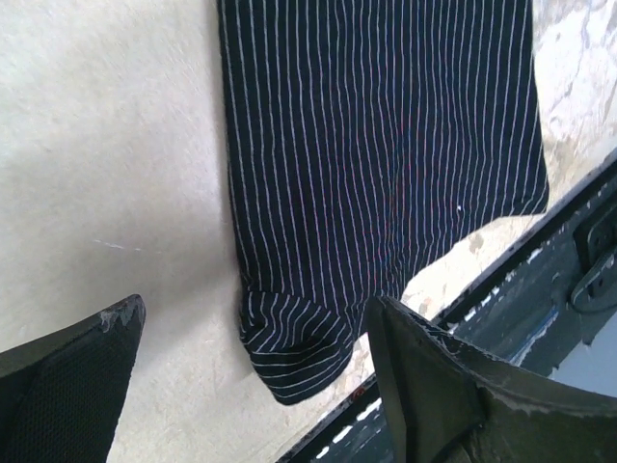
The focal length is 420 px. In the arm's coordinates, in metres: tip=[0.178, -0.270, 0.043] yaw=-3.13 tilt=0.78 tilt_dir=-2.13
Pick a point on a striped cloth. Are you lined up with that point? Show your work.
Striped cloth: at (386, 151)
Where the gripper would land, going straight down: (227, 278)
Offset right in the picture ≈ 0.079 m
Offset up in the picture ≈ 0.054 m
Picture right, in the arm's axes = (cos(yaw), sin(yaw)) = (cos(-3.13), sin(-3.13)) = (-1.000, -0.012)
Picture up, in the arm's axes = (-sin(yaw), cos(yaw)) = (0.012, -1.000)
Move = offset right · picture right + offset up · picture up = 0.079 · (-1.000, -0.012) + 0.054 · (0.012, -1.000) = (-0.078, -0.055) m
New position = tip + move = (0.178, -0.270) + (-0.078, -0.055) = (0.100, -0.325) m
Length of the move = √((-0.078)² + (-0.055)²) = 0.095 m
Lined up (within 0.02 m)? 0.095 ≥ 0.02, so no
